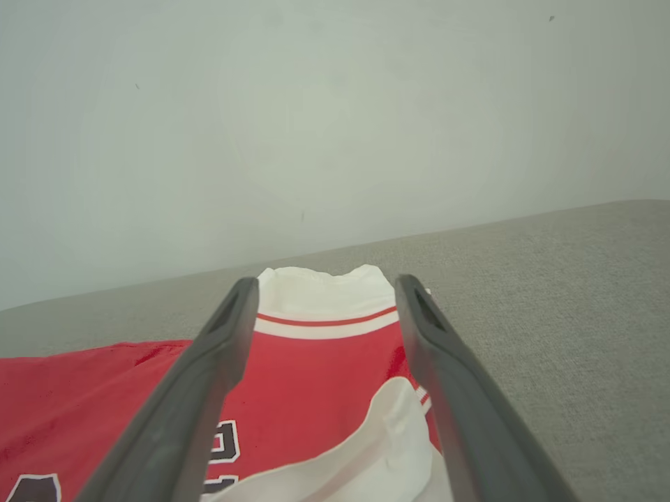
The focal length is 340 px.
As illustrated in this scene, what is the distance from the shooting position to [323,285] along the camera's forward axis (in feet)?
1.027

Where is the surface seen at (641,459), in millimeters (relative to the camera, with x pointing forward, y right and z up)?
(144, 144, -97)

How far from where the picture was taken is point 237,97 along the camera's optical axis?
1.667ft

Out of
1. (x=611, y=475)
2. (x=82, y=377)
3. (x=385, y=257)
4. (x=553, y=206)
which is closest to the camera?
(x=611, y=475)

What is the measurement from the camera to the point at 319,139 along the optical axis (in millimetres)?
522

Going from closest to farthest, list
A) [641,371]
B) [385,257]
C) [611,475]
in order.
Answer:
1. [611,475]
2. [641,371]
3. [385,257]

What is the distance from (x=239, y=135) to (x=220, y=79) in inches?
3.01

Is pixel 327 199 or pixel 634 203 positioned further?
pixel 327 199

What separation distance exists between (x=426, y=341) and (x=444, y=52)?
48.9 cm

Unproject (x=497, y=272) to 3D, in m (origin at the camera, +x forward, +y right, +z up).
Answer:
(0.296, 0.143, -0.019)

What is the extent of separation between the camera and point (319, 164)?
1.764 ft

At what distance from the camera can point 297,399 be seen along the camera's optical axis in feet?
0.695

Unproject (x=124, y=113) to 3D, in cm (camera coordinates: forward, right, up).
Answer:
(53.3, -32.1, 20.9)

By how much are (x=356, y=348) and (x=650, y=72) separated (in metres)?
0.546

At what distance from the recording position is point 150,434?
0.188 ft

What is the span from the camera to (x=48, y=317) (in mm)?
430

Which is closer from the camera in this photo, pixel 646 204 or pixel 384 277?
pixel 384 277

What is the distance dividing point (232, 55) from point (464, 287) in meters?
0.440

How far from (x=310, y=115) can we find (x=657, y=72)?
1.541ft

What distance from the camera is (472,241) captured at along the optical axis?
0.364 meters

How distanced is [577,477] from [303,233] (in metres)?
0.491

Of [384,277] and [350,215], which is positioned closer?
[384,277]

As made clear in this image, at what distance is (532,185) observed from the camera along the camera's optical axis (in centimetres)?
52.0
